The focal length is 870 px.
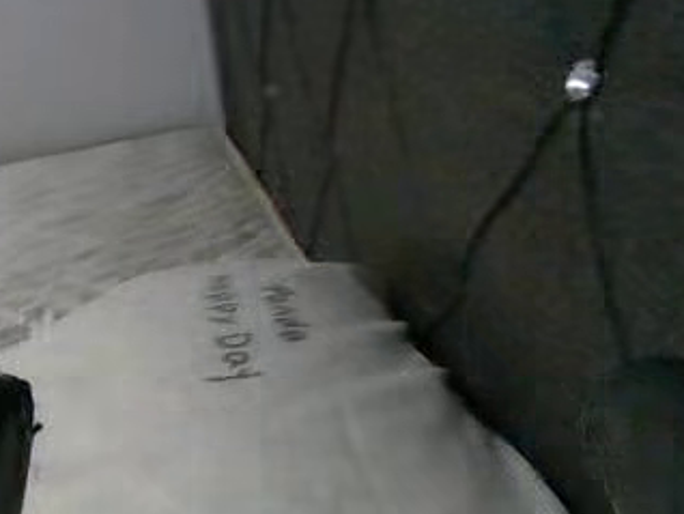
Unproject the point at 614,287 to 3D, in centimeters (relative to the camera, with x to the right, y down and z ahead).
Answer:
(11.3, 1.3, 37.9)

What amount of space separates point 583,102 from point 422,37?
18.0cm

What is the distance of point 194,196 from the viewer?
1.170 metres

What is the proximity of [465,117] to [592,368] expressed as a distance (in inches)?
6.48

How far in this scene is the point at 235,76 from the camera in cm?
122.5

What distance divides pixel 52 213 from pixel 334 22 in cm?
60.4

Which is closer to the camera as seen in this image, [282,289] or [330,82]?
[282,289]

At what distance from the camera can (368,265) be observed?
0.735 m

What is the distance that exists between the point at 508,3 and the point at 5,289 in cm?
72.6

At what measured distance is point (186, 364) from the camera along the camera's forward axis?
0.514m

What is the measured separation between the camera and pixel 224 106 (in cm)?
137.1

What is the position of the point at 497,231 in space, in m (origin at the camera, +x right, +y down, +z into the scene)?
(0.082, -0.013, 0.481)

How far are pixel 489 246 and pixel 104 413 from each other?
239mm

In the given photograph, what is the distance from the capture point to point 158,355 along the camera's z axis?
533mm

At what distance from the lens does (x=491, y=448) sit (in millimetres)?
476

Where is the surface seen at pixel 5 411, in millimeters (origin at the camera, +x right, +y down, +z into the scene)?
(-35, 16, 87)

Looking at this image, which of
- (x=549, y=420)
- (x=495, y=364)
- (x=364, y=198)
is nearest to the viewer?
(x=549, y=420)

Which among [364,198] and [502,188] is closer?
[502,188]

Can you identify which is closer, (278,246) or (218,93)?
(278,246)

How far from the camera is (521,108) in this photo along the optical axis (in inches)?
17.21

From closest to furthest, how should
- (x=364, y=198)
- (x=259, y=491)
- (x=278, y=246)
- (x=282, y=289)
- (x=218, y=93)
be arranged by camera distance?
(x=259, y=491)
(x=282, y=289)
(x=364, y=198)
(x=278, y=246)
(x=218, y=93)

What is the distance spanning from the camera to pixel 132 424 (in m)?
0.477

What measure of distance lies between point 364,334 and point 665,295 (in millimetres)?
248
